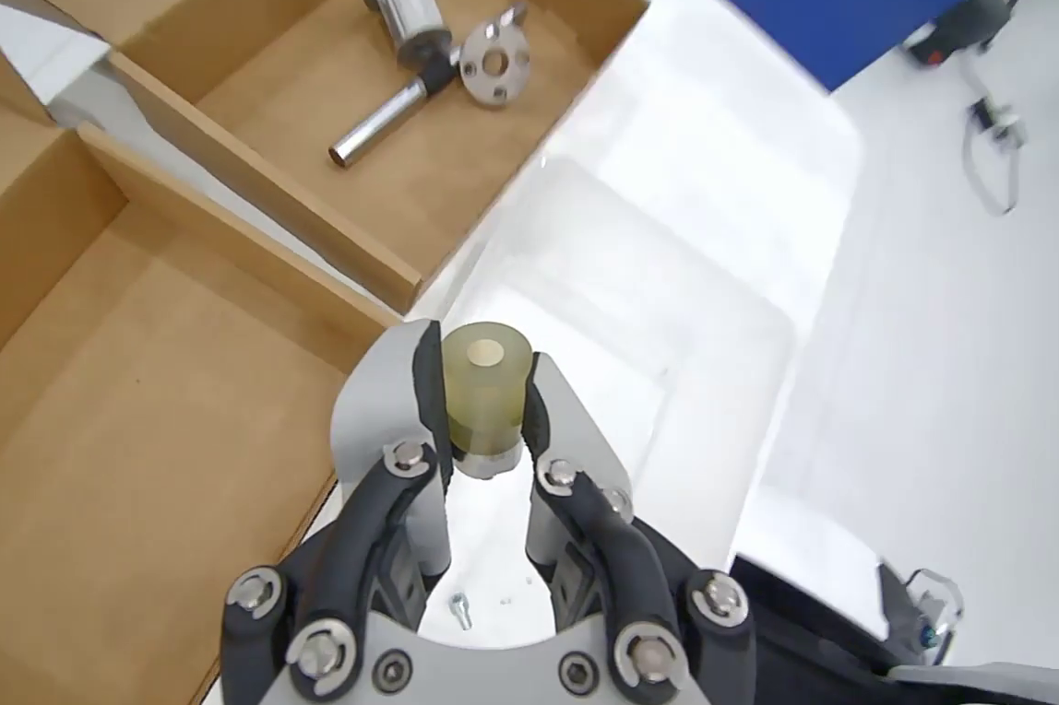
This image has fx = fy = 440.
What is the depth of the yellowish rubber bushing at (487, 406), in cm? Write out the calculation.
Physical size: about 4.7 cm
Opposite edges: (487, 322), (487, 478)
Apparent size = 478 - 322 = 156 px
Depth = focal length * physical size / apparent size = 440 * 4.7 / 156 = 13.3 cm
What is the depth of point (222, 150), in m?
0.24
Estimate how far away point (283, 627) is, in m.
0.07
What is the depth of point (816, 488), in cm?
116.2
